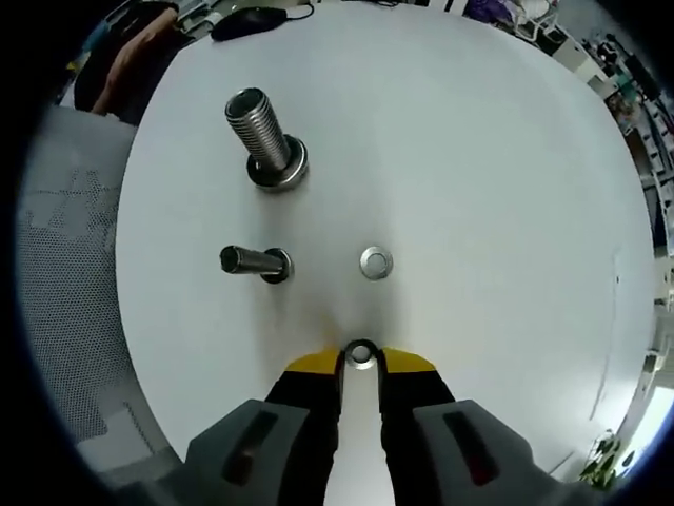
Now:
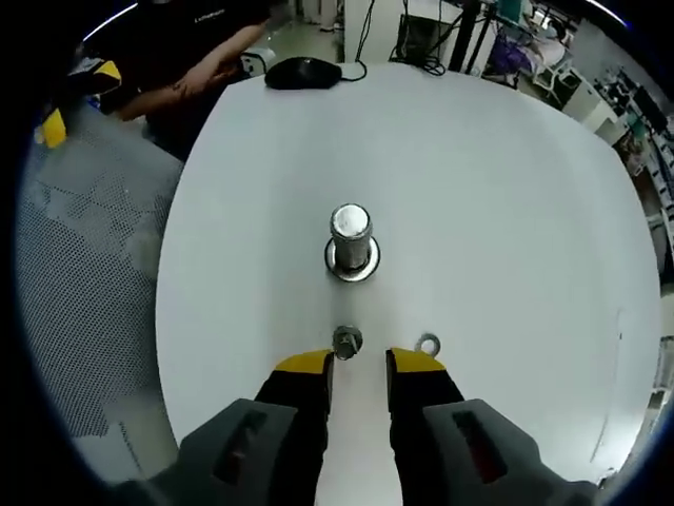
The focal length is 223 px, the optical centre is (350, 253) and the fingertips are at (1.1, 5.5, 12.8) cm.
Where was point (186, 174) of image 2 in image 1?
[138, 137]
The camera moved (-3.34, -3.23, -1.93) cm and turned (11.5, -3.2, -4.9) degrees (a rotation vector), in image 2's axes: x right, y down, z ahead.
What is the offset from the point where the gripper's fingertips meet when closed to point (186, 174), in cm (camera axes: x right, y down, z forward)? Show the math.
Same point in image 1: (138, 137)
Lens distortion: too large to triangulate
Depth ≈ 19.6 cm
Right of the camera ≈ -19.1 cm
Down from the camera ≈ -9.2 cm
Offset = (right, down, depth) − fingertips = (-19.1, -9.2, 19.6) − (1.1, 5.5, 12.8) = (-20.2, -14.7, 6.8) cm
Between the fingers? no
